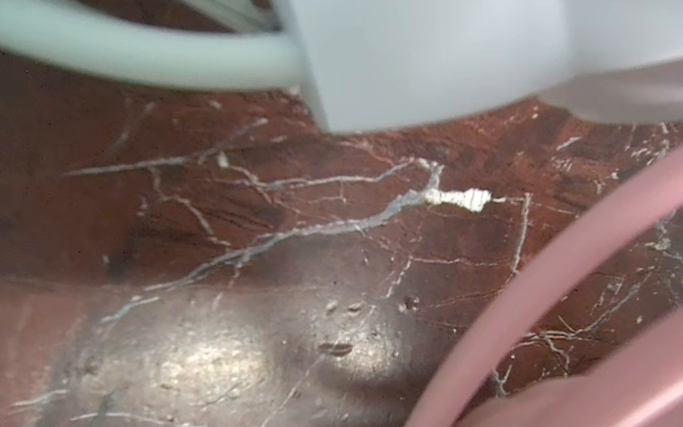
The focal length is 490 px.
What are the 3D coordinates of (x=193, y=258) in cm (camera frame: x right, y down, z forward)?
(-3.6, 1.1, 12.5)

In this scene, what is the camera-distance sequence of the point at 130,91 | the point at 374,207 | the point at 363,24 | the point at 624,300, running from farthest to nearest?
the point at 624,300
the point at 374,207
the point at 130,91
the point at 363,24

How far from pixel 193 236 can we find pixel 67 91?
0.037m

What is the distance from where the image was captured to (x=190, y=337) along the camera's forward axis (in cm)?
12.9

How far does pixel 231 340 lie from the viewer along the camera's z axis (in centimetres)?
13.2

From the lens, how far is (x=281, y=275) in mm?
132

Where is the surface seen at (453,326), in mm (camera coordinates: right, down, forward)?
(37, 34, 152)

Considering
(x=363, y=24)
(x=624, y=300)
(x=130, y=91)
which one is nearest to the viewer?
(x=363, y=24)

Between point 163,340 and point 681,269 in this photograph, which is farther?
point 681,269

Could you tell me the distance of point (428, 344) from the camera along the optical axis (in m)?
0.151

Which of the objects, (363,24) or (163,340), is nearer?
(363,24)

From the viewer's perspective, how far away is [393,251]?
14.0 centimetres

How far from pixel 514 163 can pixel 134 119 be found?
9.9cm

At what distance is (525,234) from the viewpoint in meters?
0.151

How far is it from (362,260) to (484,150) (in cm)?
4.5

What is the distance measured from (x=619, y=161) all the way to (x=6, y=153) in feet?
0.535

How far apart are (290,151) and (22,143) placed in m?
0.055

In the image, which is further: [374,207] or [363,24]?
[374,207]

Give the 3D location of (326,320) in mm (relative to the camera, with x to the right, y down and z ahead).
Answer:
(-4, 29, 139)

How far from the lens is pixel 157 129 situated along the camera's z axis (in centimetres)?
11.7

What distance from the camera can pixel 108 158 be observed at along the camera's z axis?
0.115m

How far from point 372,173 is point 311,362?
5.3 centimetres

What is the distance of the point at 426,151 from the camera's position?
0.135 meters
